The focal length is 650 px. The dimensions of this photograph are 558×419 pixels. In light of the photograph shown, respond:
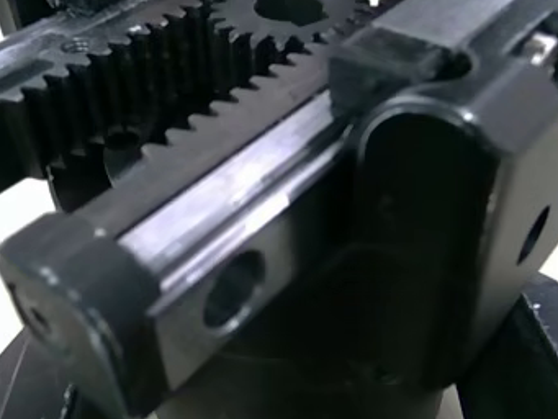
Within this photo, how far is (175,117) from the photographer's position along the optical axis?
67mm

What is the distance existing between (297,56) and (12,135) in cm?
2.7

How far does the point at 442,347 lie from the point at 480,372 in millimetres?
20

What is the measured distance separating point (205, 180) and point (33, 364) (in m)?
0.032

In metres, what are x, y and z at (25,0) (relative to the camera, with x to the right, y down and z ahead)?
(-0.026, -0.022, 0.066)

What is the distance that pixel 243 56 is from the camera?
64 mm

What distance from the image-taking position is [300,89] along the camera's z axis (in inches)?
2.22

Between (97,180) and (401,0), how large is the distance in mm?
34

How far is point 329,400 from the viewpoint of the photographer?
74 millimetres

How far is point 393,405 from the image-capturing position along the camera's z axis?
0.077 m

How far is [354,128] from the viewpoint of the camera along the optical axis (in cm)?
5.5

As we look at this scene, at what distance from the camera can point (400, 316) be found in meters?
0.060

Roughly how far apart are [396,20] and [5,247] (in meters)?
0.038

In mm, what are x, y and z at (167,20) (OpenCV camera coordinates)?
(-11, -19, 64)

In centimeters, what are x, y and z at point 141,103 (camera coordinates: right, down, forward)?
(-1.4, -1.1, 6.4)

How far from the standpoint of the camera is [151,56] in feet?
0.207

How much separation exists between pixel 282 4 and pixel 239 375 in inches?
1.59

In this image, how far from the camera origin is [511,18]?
59mm
